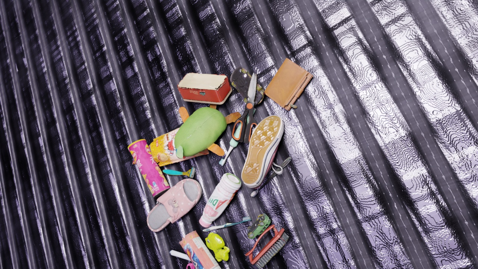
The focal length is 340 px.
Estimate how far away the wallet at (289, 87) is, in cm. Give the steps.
Opposite edges: (300, 66), (276, 102)
Physical size across the view ≈ 13.4 cm
Size in pixels = √((300 - 276)² + (102 - 66)²) = 43 px
Distance from the camera = focal length × physical size / size in pixels = 340 × 13.4 / 43 = 106.0 cm
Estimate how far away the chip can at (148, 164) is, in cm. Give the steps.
Opposite edges: (133, 141), (161, 194)
Physical size across the view ≈ 21.8 cm
Size in pixels = √((161 - 133)² + (194 - 141)²) = 60 px
Distance from the camera = focal length × physical size / size in pixels = 340 × 21.8 / 60 = 123.5 cm
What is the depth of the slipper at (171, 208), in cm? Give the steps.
Opposite edges: (148, 226), (200, 184)
Physical size across the view ≈ 23.9 cm
Size in pixels = √((200 - 148)² + (226 - 184)²) = 67 px
Distance from the camera = focal length × physical size / size in pixels = 340 × 23.9 / 67 = 121.3 cm
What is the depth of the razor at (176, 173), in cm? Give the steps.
Opposite edges: (163, 172), (195, 169)
Physical size across the view ≈ 11.7 cm
Size in pixels = √((195 - 163)² + (172 - 169)²) = 32 px
Distance from the camera = focal length × physical size / size in pixels = 340 × 11.7 / 32 = 124.3 cm
